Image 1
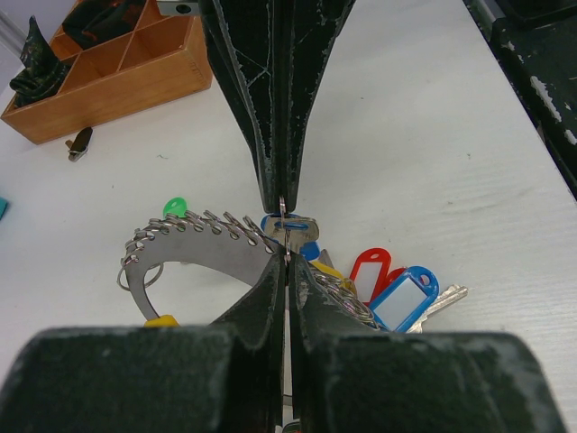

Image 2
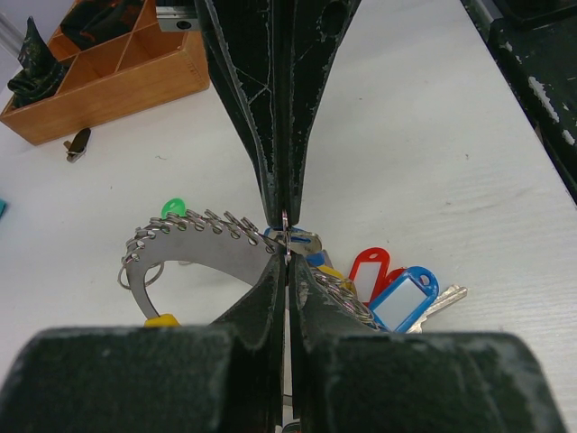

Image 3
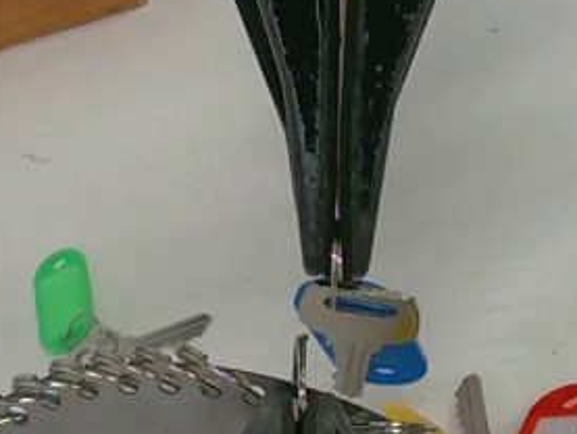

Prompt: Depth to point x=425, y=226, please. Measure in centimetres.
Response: 26.2

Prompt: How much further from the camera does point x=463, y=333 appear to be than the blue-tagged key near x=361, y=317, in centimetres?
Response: 8.0

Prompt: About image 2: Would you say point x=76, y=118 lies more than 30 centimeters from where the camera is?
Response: Yep.

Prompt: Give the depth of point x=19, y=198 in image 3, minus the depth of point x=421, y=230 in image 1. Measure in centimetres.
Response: 12.7

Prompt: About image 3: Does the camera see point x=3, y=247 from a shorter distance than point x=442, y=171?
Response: Nope.

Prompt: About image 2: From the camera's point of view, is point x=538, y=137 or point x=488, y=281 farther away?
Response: point x=538, y=137

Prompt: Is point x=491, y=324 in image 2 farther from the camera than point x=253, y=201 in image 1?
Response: Nope.

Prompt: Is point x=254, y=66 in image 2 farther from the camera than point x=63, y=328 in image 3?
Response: Nope.

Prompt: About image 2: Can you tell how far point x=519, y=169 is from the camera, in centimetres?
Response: 22.0

